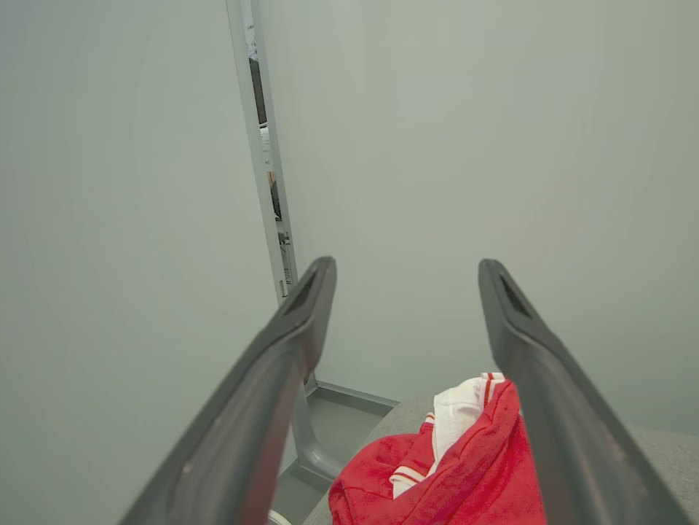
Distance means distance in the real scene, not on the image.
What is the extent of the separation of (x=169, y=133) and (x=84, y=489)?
0.463 meters

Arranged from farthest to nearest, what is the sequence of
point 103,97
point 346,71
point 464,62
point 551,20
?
point 346,71
point 464,62
point 551,20
point 103,97

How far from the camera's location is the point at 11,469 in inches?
15.88

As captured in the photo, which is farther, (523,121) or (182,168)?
(523,121)

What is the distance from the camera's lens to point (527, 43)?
0.525m

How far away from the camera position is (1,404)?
394 millimetres

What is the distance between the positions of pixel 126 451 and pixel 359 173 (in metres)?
0.609

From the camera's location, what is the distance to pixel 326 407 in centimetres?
102.0

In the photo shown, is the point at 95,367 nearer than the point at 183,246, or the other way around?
the point at 95,367

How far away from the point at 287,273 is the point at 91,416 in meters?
0.548

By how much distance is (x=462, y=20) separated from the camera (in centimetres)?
56.8

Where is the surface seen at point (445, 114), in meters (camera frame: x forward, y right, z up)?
(0.630, 0.179, 0.276)

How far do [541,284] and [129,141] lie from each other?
0.678m

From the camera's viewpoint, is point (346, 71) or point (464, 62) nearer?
point (464, 62)

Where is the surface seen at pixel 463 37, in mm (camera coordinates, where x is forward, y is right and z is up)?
(576, 197, 390)

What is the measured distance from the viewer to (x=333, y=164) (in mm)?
799

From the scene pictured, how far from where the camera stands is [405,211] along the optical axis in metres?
0.734

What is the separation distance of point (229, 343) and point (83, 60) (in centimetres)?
42.3

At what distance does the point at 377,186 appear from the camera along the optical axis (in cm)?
75.2

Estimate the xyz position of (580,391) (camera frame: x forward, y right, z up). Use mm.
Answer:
(60, 42, -24)

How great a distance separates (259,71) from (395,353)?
0.728 m

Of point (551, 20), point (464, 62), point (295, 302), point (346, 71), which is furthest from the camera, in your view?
point (346, 71)

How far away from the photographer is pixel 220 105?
554 mm
